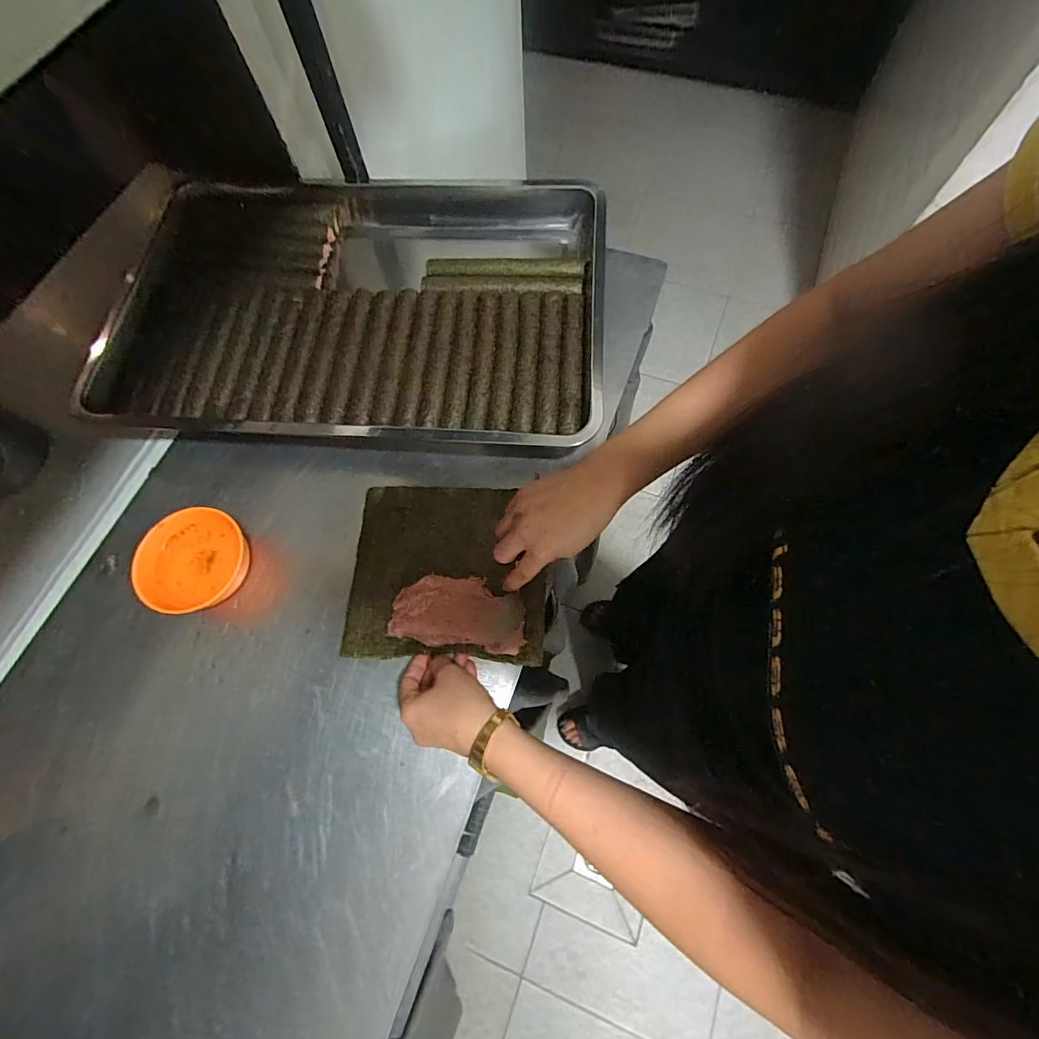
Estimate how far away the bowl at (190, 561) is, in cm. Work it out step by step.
Edges: (131, 561), (250, 560)
Actual span ≈ 12.3 cm
Span in pixels = √((250 − 131)² + (561 − 560)²) = 119 px
Focal length ≈ 470 px
Distance from the camera = focal length × actual span / span in pixels = 470 × 12.3 / 119 = 48.6 cm
